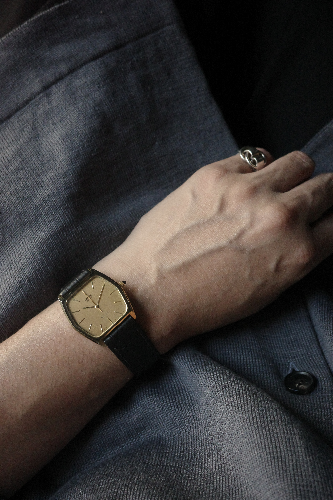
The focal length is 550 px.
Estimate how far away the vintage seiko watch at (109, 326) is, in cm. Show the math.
Endpoints: (77, 275), (150, 366)
Actual size ≈ 6.3 cm
Size in pixels = √((150 - 77)² + (366 - 275)²) = 117 px
Distance = focal length · actual size / size in pixels = 550 · 6.3 / 117 = 29.6 cm
